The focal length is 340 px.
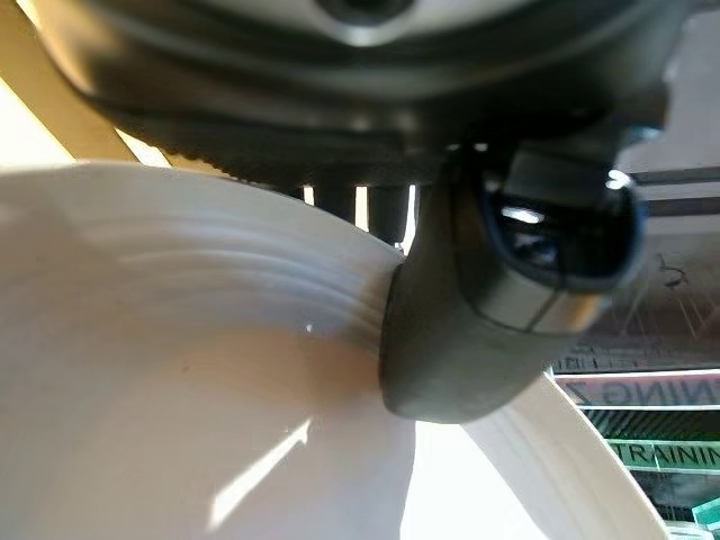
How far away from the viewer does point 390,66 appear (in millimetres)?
49

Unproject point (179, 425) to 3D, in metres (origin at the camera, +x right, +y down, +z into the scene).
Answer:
(-0.050, 0.037, 0.088)

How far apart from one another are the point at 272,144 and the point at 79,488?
0.08 metres

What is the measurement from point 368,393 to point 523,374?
0.05m

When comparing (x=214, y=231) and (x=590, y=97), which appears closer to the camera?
(x=590, y=97)

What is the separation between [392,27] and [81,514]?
10.8 cm

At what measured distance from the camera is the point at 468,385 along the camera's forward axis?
7.2 cm

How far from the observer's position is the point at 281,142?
6.4cm

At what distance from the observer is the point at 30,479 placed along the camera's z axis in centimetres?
7.0

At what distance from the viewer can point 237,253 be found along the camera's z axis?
0.09 metres

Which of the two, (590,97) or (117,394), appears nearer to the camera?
(590,97)

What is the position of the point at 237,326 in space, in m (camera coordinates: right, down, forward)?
(-0.040, 0.013, 0.100)

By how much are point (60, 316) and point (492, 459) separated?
0.372ft

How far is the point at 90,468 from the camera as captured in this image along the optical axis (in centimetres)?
7.6

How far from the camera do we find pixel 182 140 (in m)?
0.07

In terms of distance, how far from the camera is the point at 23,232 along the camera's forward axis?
0.226 ft

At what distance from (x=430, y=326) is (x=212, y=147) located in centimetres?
5.6

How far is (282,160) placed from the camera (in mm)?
71

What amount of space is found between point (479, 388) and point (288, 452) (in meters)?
0.06

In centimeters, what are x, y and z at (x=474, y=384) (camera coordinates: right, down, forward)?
(2.1, 2.1, 7.2)
